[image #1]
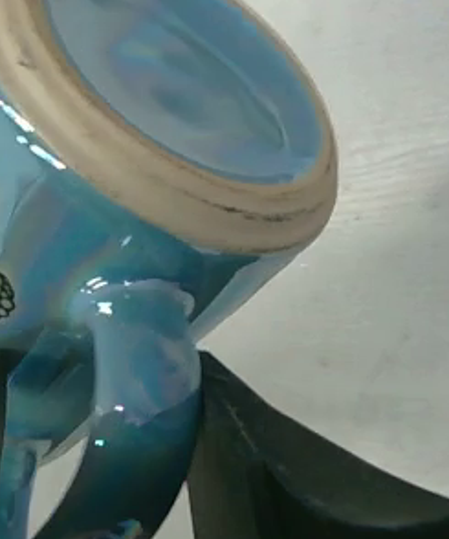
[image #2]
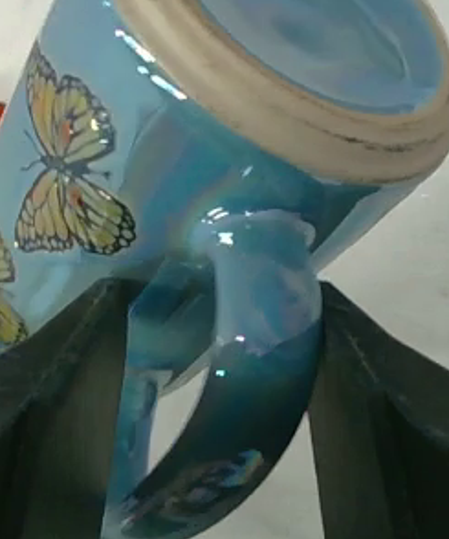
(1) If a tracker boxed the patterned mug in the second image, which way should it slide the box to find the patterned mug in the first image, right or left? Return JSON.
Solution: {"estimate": "left"}
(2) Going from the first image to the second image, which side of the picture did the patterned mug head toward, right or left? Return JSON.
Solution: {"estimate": "right"}
